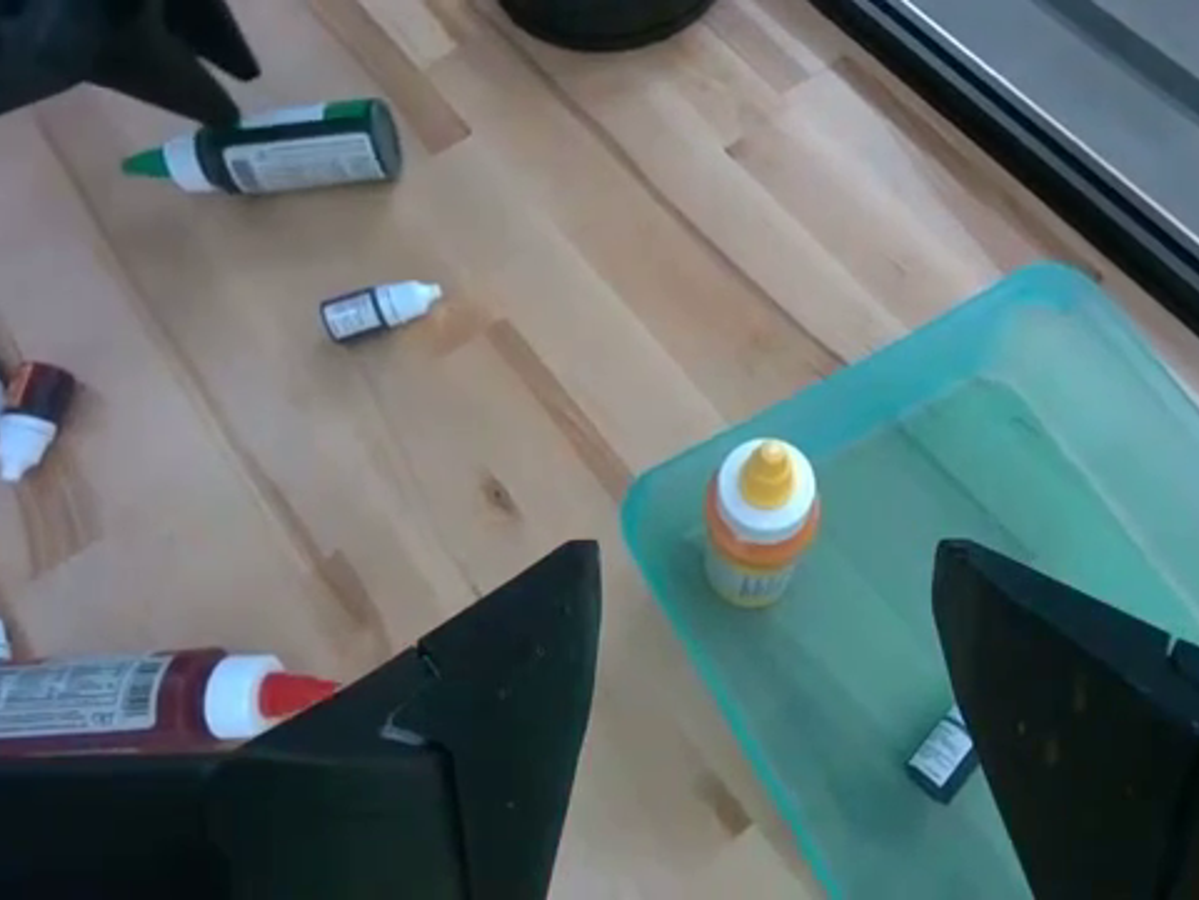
Were the photo printed and hung upside down on a wall, which of the green-labelled bottle located at (320, 146) or the small white bottle located at (375, 308) would be seen nearer the floor? Answer: The green-labelled bottle
In which direction, right or left, would the small white bottle located at (375, 308) travel across the frame if it were taken away from the middle? Answer: Left
